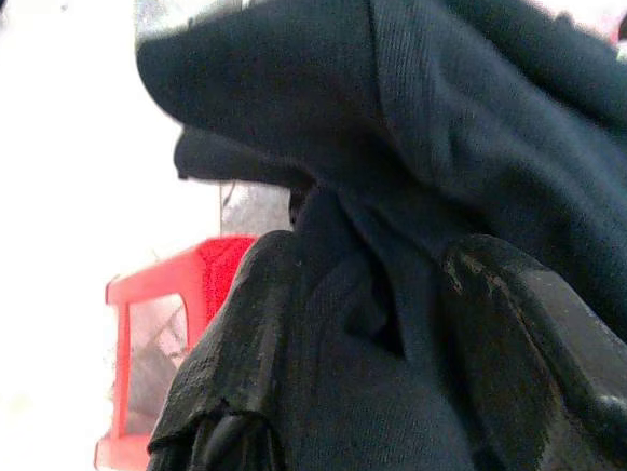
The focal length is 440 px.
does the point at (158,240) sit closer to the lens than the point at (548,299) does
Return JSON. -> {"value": false}
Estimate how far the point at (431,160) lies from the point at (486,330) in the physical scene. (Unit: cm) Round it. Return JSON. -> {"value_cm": 3}
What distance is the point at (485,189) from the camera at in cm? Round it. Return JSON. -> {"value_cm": 9}
